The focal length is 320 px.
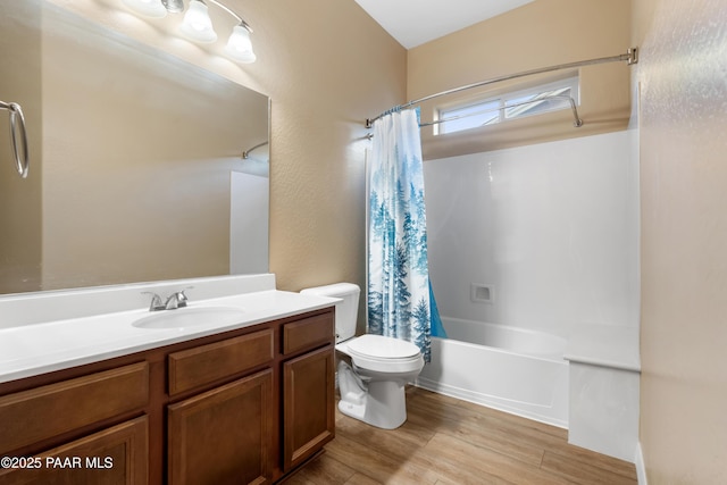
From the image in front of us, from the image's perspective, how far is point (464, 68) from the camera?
2891 mm

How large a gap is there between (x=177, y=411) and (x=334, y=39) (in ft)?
8.10

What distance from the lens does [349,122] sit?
8.18ft

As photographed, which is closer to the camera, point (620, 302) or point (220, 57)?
point (220, 57)

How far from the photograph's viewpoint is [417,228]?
226 cm

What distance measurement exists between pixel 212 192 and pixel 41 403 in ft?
3.62

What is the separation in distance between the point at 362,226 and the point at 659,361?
190cm

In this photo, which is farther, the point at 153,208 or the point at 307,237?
the point at 307,237

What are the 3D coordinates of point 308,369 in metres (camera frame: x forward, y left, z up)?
(1.47, 0.25, -0.58)

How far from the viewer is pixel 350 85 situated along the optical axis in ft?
8.24

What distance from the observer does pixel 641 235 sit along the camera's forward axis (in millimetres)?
1857

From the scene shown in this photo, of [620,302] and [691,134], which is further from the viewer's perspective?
[620,302]

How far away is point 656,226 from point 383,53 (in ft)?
8.07

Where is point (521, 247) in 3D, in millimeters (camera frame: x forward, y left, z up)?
(2691, -1324, -38)

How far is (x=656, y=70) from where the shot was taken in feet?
4.11

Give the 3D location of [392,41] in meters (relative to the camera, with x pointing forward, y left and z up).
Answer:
(2.99, -0.27, 1.86)

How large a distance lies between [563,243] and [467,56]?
182cm

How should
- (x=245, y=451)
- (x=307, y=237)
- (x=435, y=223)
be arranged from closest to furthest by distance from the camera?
(x=245, y=451), (x=307, y=237), (x=435, y=223)

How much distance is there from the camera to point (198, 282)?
1575mm

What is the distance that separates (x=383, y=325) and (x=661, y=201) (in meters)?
1.71

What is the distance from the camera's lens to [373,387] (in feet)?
6.31

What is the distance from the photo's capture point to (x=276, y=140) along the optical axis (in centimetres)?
196

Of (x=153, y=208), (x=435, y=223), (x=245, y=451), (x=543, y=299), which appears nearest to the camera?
(x=245, y=451)
